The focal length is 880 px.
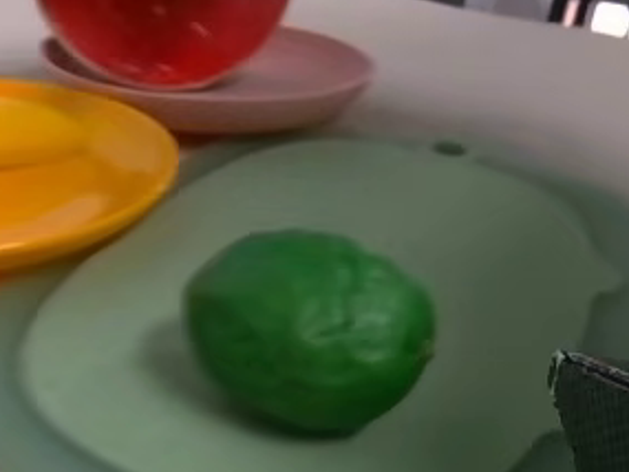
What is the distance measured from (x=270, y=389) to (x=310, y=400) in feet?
0.035

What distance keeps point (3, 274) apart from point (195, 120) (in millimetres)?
159

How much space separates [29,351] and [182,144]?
19.8cm

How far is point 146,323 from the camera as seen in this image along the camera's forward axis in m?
0.278

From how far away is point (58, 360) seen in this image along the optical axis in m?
0.252

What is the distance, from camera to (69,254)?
0.310m

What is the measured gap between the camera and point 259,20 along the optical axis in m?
0.506

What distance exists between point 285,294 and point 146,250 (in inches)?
4.53

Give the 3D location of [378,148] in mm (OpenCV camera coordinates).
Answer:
(31, -43, 453)

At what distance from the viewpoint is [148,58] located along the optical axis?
495 mm

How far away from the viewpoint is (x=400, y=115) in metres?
0.509

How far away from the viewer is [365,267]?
0.755 feet

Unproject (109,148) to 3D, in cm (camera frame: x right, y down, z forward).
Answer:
(-9.4, -4.0, 39.5)

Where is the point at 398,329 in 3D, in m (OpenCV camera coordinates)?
(0.021, 0.024, 0.224)

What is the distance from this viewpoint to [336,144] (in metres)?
0.454

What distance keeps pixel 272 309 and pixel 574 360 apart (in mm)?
127

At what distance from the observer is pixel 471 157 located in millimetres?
459

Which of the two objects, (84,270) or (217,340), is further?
(84,270)
